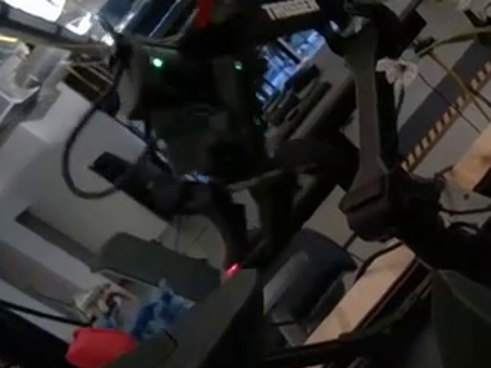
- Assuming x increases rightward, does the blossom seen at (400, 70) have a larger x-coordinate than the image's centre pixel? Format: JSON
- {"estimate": "yes"}
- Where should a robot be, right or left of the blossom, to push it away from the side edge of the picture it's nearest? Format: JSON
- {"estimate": "right"}
